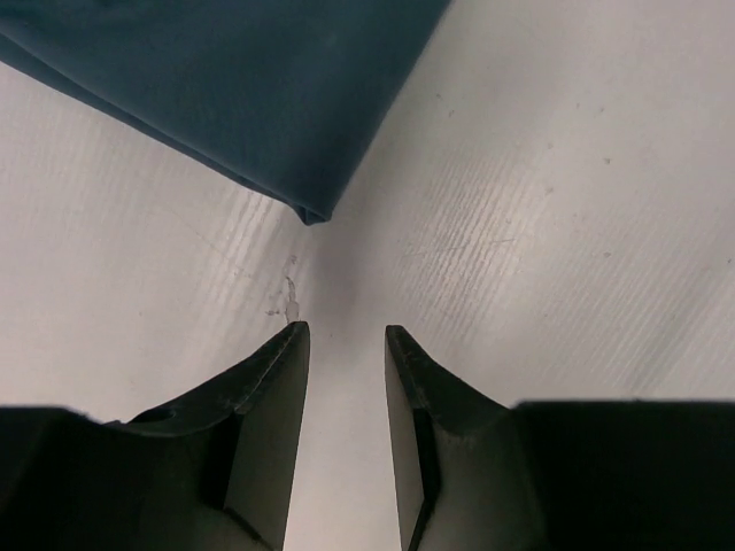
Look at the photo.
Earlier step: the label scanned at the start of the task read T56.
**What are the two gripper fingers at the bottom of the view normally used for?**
Grasping and holding objects

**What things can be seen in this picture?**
A piece of dark teal fabric, a pale scuffed surface and two dark gripper fingers are in view.

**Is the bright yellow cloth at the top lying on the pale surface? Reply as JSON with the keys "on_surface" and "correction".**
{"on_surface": true, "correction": "The cloth is dark teal, not bright yellow."}

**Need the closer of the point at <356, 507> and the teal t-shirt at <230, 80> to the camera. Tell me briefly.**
The teal t-shirt at <230, 80> is the nearer one.

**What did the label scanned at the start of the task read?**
The label read T56.

